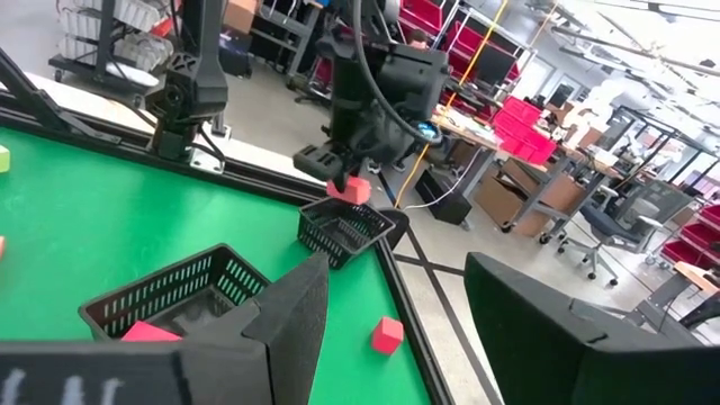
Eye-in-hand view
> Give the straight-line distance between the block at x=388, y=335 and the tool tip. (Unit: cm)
approx. 37.1 centimeters
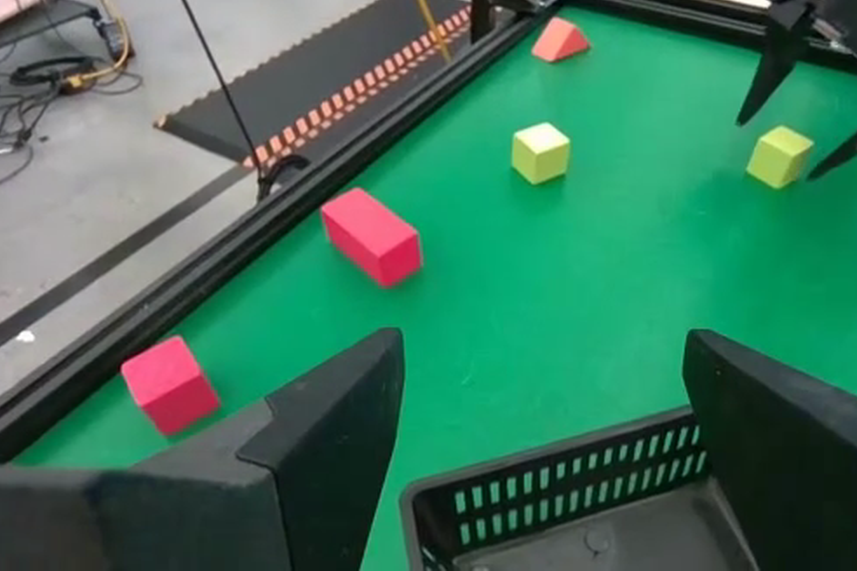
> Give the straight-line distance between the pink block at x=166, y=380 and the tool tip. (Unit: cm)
approx. 23.4 centimeters
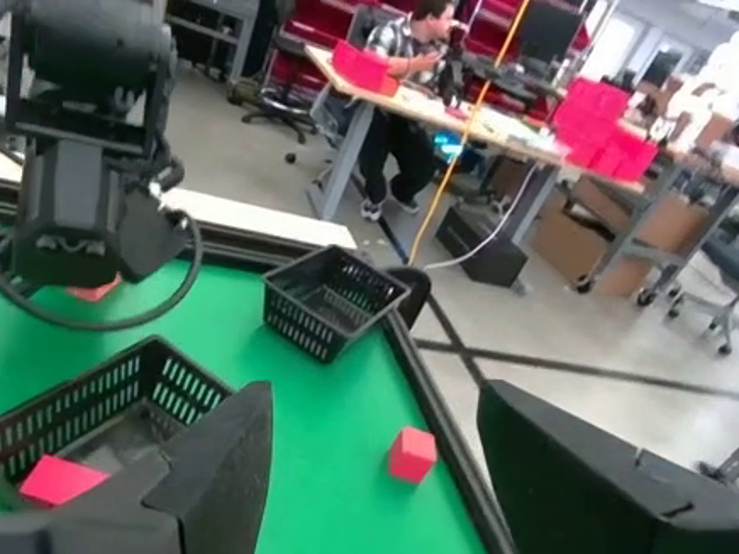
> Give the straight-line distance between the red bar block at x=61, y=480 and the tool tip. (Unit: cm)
approx. 29.3 centimeters
